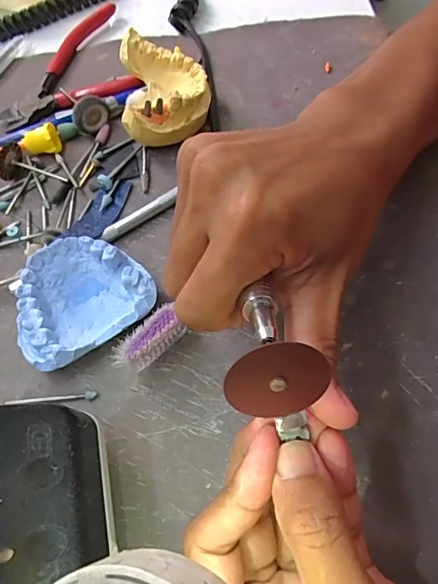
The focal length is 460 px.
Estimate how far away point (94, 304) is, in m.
0.224
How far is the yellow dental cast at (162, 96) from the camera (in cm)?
29.6
